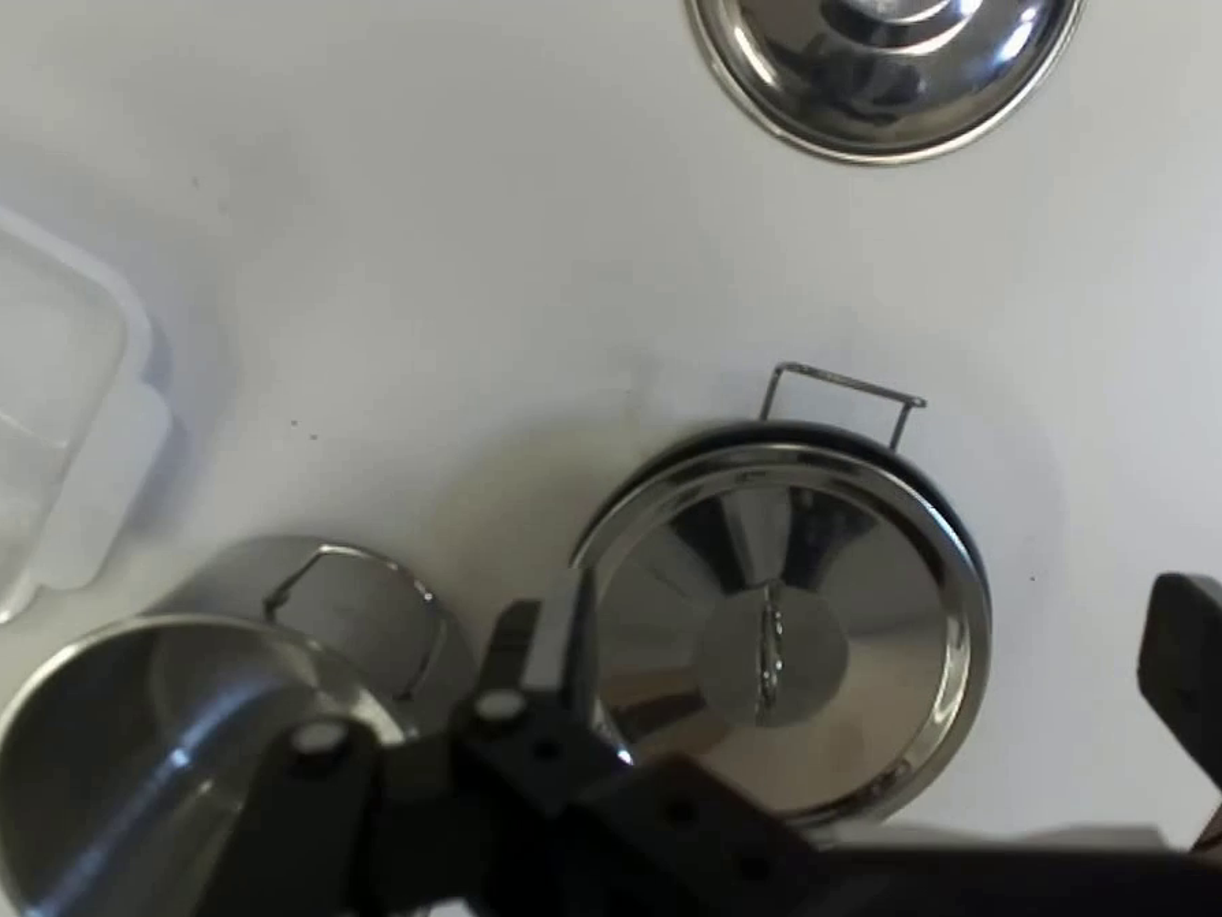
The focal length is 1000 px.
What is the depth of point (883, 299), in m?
0.250
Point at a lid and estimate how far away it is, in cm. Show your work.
Location: (879, 79)
Edge pixels: (721, 81), (1038, 81)
Apparent size = 1038 - 721 = 317 px
True size ≈ 7.5 cm
Distance from the camera = focal length × true size / apparent size = 1000 × 7.5 / 317 = 23.7 cm
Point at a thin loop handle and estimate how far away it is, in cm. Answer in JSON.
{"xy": [911, 401], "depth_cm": 25.5}
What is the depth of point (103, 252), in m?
0.247
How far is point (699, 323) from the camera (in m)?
0.251
